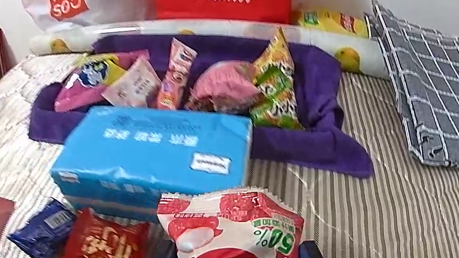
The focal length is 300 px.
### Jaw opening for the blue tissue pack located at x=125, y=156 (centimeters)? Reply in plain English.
To fit around the blue tissue pack located at x=125, y=156, the fingers should spread 9.4cm.

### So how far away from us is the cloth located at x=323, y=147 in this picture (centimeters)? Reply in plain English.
In this image, the depth of the cloth located at x=323, y=147 is roughly 27.3cm.

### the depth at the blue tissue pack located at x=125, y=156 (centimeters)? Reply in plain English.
The blue tissue pack located at x=125, y=156 has a depth from the camera of 21.1cm.

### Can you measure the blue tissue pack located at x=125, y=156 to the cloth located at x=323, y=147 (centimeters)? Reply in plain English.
The cloth located at x=323, y=147 lies at a distance from the blue tissue pack located at x=125, y=156 of about 17.7cm.

